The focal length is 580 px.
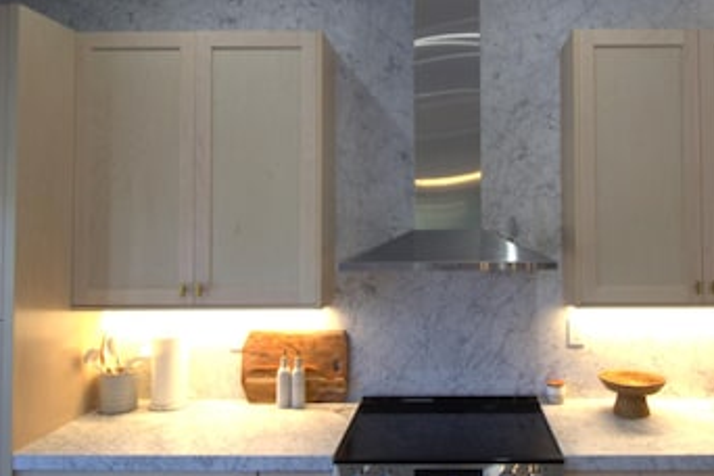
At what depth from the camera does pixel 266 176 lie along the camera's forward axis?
221 cm

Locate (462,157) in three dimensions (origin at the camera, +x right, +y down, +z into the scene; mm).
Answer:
(403, -303, 2121)

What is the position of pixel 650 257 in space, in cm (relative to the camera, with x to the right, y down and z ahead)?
(107, 7, 196)

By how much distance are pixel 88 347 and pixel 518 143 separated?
6.14ft

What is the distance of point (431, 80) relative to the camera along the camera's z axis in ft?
7.03

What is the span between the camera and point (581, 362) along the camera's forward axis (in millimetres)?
2311

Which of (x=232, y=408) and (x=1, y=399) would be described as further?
(x=232, y=408)

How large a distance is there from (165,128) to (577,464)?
1.83 meters

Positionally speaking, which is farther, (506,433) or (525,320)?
(525,320)

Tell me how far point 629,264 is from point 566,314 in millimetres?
424

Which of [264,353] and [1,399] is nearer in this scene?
[1,399]

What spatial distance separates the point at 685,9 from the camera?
7.16ft

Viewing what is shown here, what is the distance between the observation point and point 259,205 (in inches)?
87.3

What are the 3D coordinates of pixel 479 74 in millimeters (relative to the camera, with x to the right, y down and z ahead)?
(466, -620, 2108)

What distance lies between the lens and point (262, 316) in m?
2.55

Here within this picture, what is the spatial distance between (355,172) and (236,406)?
1.05 metres

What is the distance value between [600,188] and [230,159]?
1.35 metres

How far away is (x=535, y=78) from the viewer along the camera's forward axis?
231cm

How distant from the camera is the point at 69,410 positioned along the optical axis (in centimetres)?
237

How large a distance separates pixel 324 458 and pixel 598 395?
116 centimetres

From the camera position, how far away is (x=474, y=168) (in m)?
2.11
